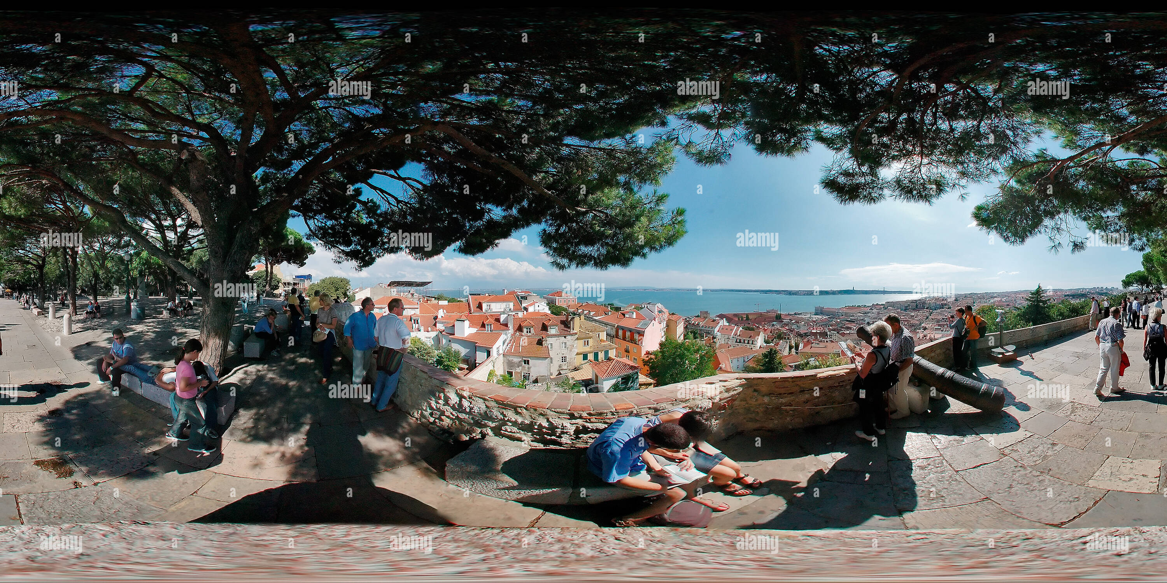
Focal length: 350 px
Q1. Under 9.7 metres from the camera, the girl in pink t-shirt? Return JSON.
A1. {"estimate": true}

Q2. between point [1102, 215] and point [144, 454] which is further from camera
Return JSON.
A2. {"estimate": "point [1102, 215]"}

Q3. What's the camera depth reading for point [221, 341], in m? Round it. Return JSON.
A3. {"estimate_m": 4.5}

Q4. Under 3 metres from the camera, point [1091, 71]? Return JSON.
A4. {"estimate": false}

